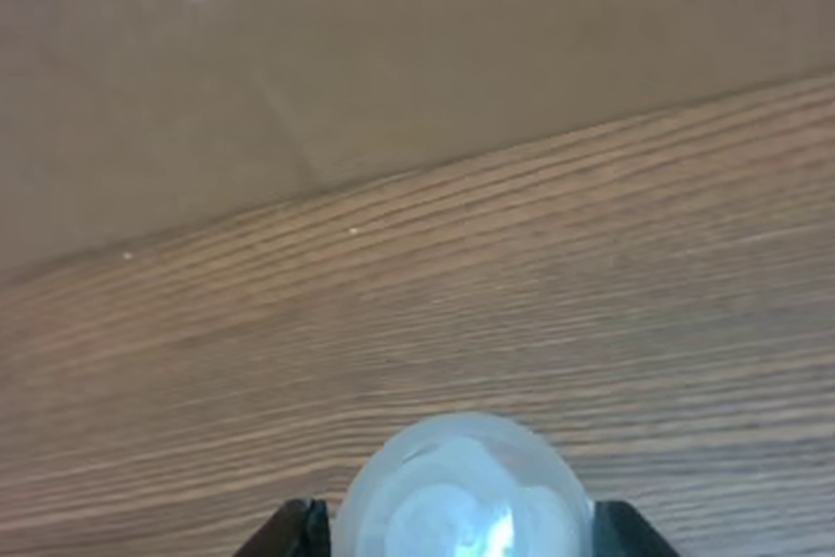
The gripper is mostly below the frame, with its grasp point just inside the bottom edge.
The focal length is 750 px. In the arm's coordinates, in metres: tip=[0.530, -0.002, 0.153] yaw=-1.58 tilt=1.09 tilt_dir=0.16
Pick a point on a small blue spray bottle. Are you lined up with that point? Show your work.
Small blue spray bottle: at (459, 551)
Where the gripper would land, going straight down: (456, 553)
Offset right in the picture ≈ 0.000 m
Offset up in the picture ≈ 0.000 m
Picture right, in the arm's axes = (cos(yaw), sin(yaw)) = (cos(-1.58), sin(-1.58)) = (-0.009, -1.000)
Picture up, in the arm's axes = (-sin(yaw), cos(yaw)) = (1.000, -0.009)
Move = offset right × picture right + offset up × picture up = 0.000 × (-0.009, -1.000) + 0.000 × (1.000, -0.009) = (0.000, 0.000) m
Target = tip + move = (0.530, -0.002) + (0.000, 0.000) = (0.530, -0.002) m
Length of the move = √(0.000² + 0.000²) = 0.000 m
Lined up (within 0.02 m)? 0.000 < 0.02, so yes
